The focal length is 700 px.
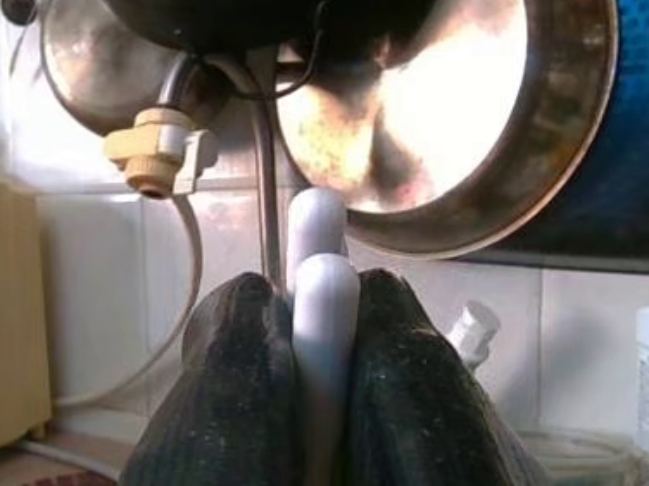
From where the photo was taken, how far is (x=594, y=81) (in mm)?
462

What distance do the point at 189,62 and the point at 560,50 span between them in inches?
9.82

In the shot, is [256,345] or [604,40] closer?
[256,345]

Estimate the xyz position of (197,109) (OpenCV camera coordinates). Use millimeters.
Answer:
(-96, -102, 520)

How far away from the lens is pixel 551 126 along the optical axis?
18.44 inches

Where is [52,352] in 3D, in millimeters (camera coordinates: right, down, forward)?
(-314, 126, 768)

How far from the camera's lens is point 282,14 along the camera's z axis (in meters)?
0.47

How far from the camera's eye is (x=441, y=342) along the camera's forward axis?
7.6 cm

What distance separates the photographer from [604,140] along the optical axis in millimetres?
476

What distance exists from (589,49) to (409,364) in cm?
43.7

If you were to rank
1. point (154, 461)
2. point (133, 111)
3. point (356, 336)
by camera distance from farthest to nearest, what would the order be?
1. point (133, 111)
2. point (356, 336)
3. point (154, 461)

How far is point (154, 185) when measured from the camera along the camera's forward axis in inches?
18.08

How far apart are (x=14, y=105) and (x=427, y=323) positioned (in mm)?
805

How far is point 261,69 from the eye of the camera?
54.7 centimetres

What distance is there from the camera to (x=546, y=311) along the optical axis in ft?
1.83

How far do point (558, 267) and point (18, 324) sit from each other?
1.722ft

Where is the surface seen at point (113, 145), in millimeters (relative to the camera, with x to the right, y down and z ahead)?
(-147, -68, 470)

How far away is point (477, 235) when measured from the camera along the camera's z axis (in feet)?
1.70

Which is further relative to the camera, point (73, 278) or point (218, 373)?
point (73, 278)

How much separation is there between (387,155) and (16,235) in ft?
1.34

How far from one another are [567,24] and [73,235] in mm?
538

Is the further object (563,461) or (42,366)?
(42,366)

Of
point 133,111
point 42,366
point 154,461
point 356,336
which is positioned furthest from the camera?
point 42,366
